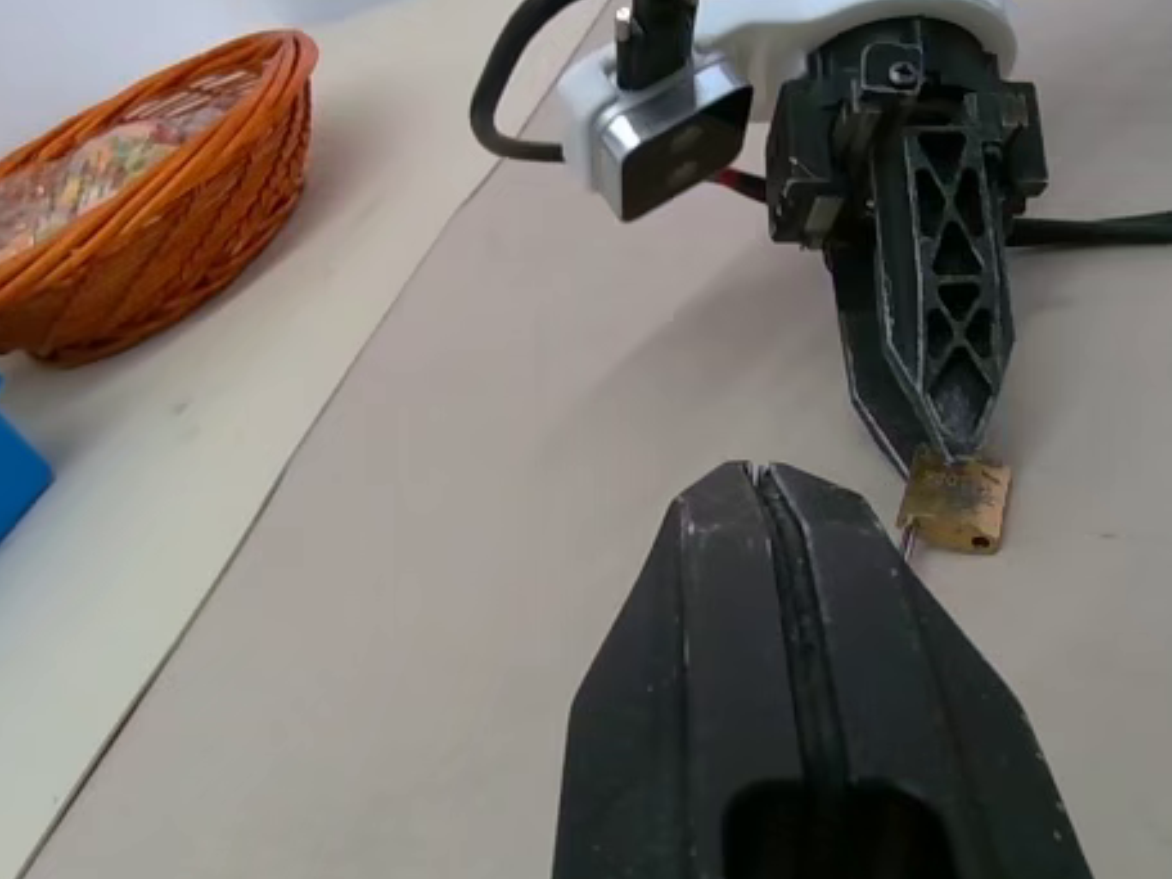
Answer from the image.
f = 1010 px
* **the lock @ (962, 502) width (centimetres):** 2.2
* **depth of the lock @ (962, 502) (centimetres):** 22.5
